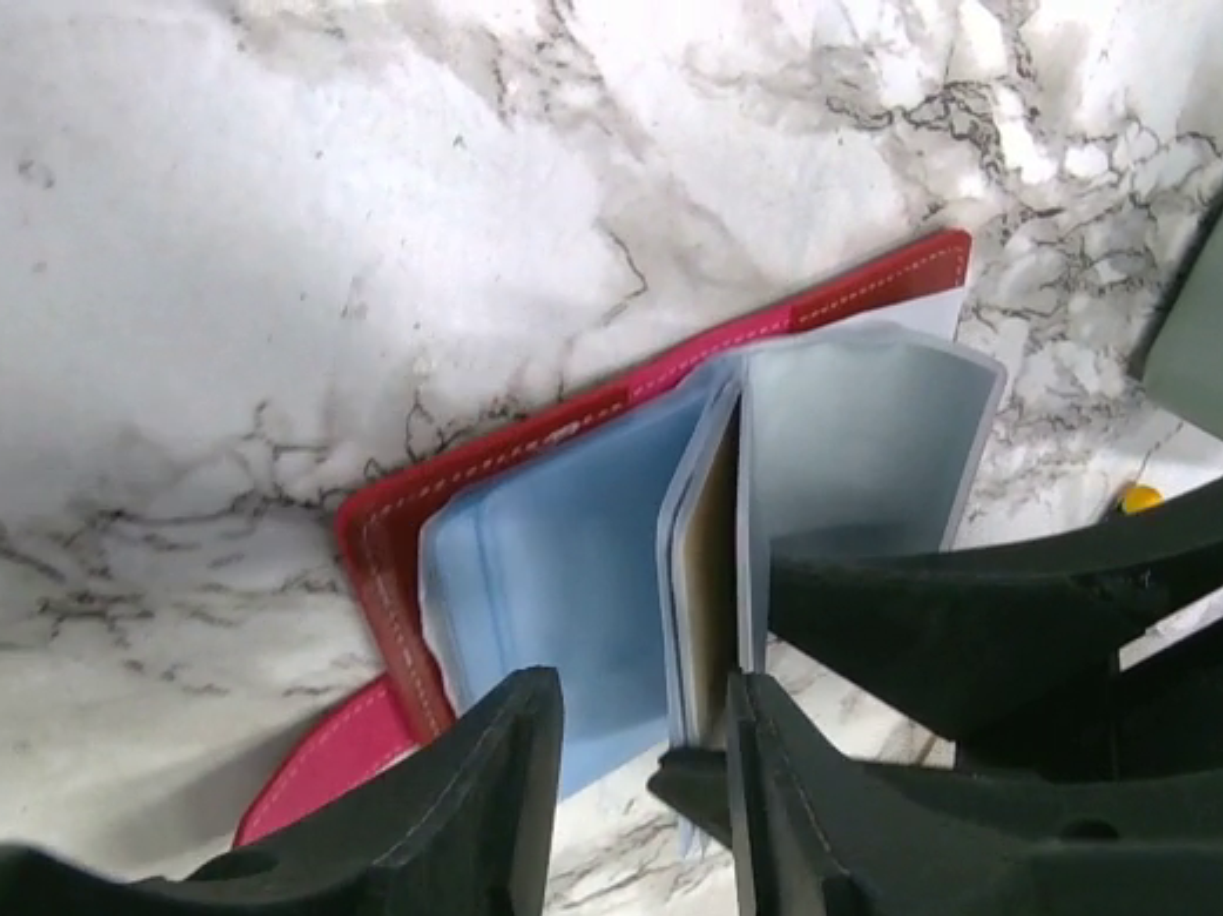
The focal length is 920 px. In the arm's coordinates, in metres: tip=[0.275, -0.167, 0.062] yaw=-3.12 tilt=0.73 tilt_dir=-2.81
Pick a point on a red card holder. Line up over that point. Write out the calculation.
Red card holder: at (397, 715)
Where the gripper would land: (505, 572)
Error right in the image ~ -0.025 m
Error up in the image ~ -0.028 m
Image right, in the arm's axes = (cos(yaw), sin(yaw)) = (cos(-3.12), sin(-3.12)) = (-1.000, -0.022)
Image up, in the arm's axes = (-sin(yaw), cos(yaw)) = (0.022, -1.000)
Move = error right * image right + error up * image up = -0.025 * (-1.000, -0.022) + (-0.028) * (0.022, -1.000) = (0.024, 0.029) m
Goal = tip + move = (0.275, -0.167) + (0.024, 0.029) = (0.299, -0.138) m
Distance to move = sqrt(0.024**2 + 0.029**2) = 0.038 m
Lined up before the move (within 0.02 m)? 0.038 >= 0.02, so no
